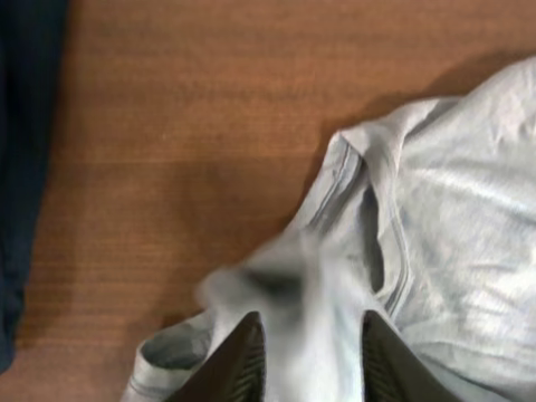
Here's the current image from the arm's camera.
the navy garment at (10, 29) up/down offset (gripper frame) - up by 70 mm
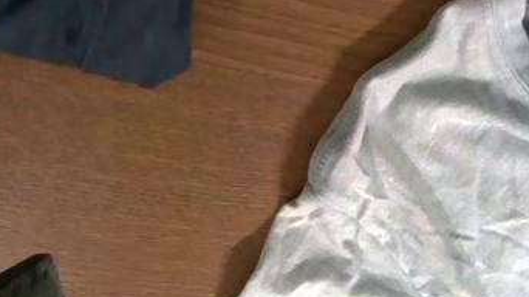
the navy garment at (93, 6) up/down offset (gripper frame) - up by 27 mm
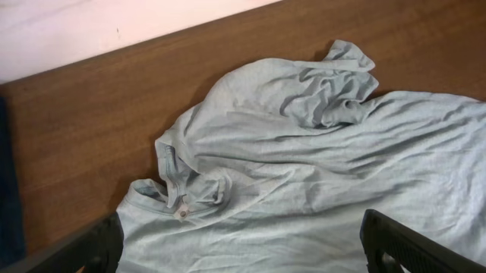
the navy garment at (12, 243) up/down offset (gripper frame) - down by 152 mm
